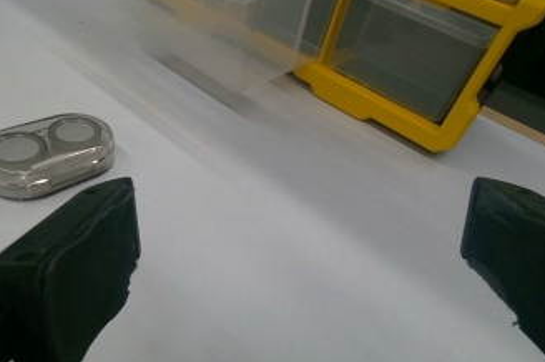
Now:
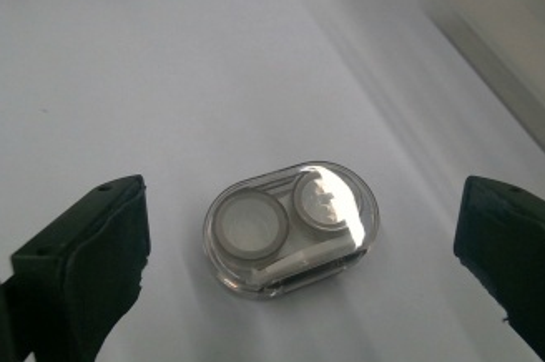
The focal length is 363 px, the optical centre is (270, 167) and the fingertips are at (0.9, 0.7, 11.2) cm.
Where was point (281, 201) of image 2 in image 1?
[40, 136]
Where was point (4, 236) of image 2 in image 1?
out of view
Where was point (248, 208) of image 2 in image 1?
[13, 142]
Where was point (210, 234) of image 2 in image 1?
out of view
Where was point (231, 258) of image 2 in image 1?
[0, 163]
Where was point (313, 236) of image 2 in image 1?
[65, 149]
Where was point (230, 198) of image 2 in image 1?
out of view
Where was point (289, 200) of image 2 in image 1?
[47, 134]
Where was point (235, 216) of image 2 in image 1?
[2, 147]
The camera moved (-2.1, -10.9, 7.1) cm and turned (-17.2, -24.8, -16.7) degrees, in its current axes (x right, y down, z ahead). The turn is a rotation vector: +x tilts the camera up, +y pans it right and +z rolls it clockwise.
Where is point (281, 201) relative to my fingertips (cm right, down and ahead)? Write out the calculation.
Same point in image 1: (40, 136)
Lens distortion: small
Corrected for the turn = (40, 136) rotated by (17.2, 24.8, 16.7) degrees = (242, -7)
Parallax in y = -7 − 201 = -208 px
Pixels from centre = -7 − 167 = -174 px
Depth = (focal length × move down − pixels from centre × move ahead) / parallax = (363 × (-10.9) − (-174) × 7.1) / (-208) = (-3956.7 − (-1235.4)) / (-208) = -2721.3 / (-208) = 13.1 cm
Right of the camera = (x − centre x) × depth / focal length = (281 − 270) × 13.1 / 363 = 0.4 cm
Down from the camera = (y − centre y) × depth / focal length = (201 − 167) × 13.1 / 363 = 1.2 cm
Offset = (right, down, depth) − fingertips = (0.4, 1.2, 13.1) − (0.9, 0.7, 11.2) = (-0.5, 0.5, 1.9) cm
Between the fingers? no
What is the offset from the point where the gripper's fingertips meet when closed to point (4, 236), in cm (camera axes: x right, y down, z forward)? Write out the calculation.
Same point in image 1: out of view, so can't triangulate
Depth by eye ≈ 13.2 cm
Right of the camera ≈ -9.8 cm
Down from the camera ≈ 2.6 cm
Offset = (right, down, depth) − fingertips = (-9.8, 2.6, 13.2) − (0.9, 0.7, 11.2) = (-10.7, 1.9, 2.0) cm
Between the fingers? no
